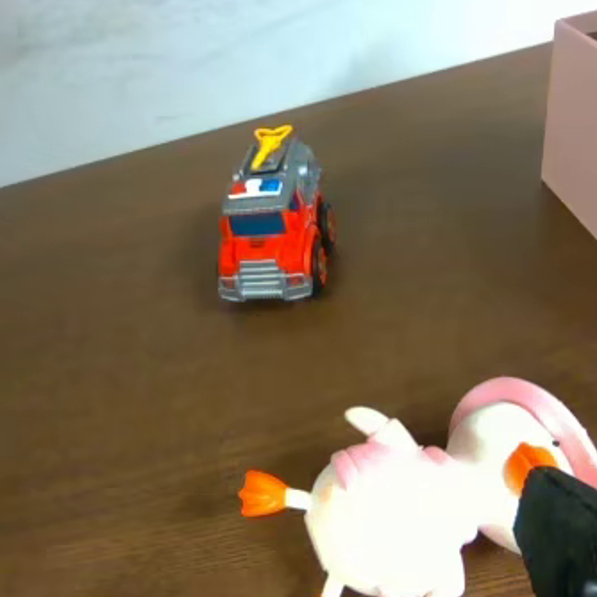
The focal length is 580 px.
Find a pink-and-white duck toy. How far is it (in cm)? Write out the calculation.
Pixel: (403, 499)
Endpoints: (320, 561), (565, 408)
Size in pixels = √((565 - 320)² + (561 - 408)²) = 289 px
Actual size ≈ 10.2 cm
Depth = focal length · actual size / size in pixels = 580 · 10.2 / 289 = 20.5 cm
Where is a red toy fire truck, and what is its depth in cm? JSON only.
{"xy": [276, 247], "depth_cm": 32.5}
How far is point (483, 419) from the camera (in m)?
0.208
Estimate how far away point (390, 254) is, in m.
0.367
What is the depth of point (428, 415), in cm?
26.9
